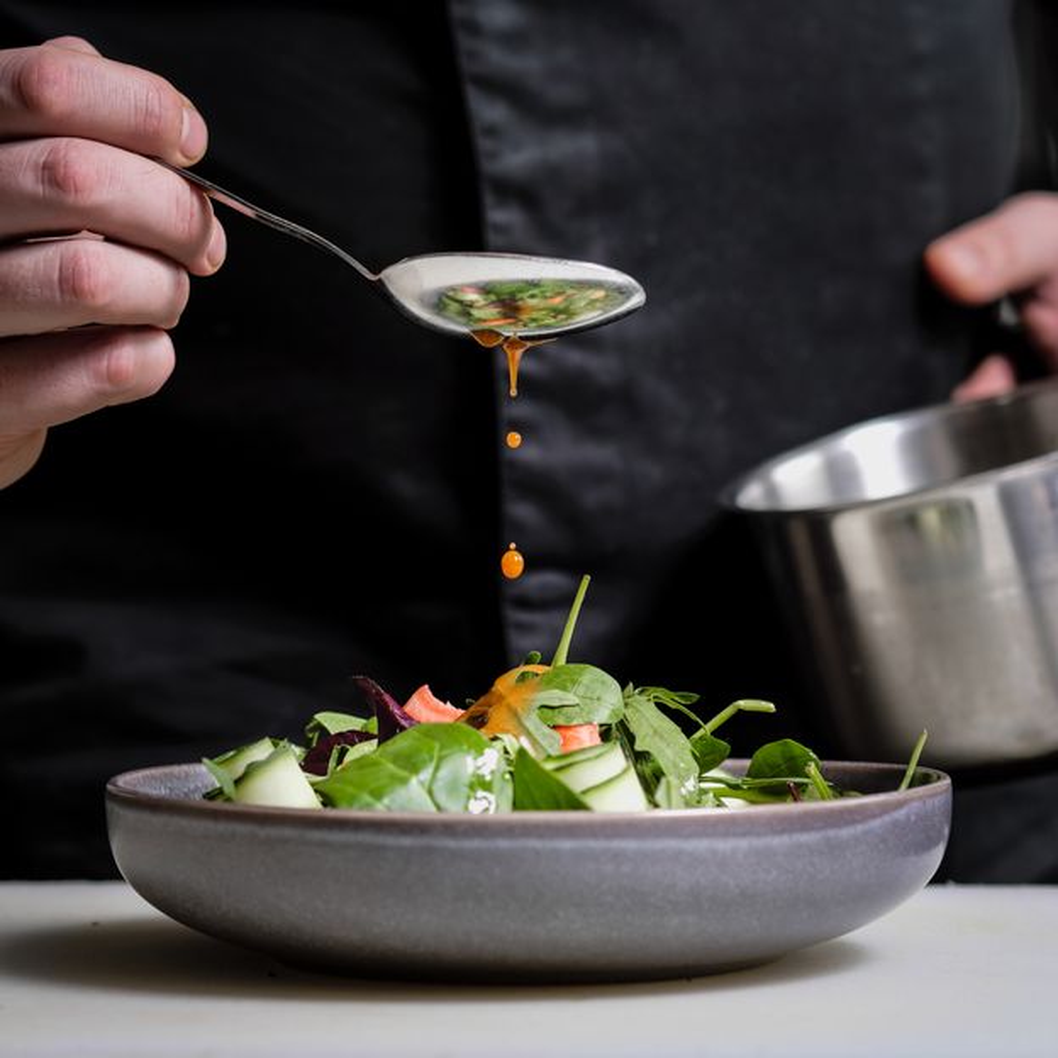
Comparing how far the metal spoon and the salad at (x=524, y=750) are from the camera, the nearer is the salad.
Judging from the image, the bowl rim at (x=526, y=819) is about 0.18 m long.
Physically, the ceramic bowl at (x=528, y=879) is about 0.18 m in length.
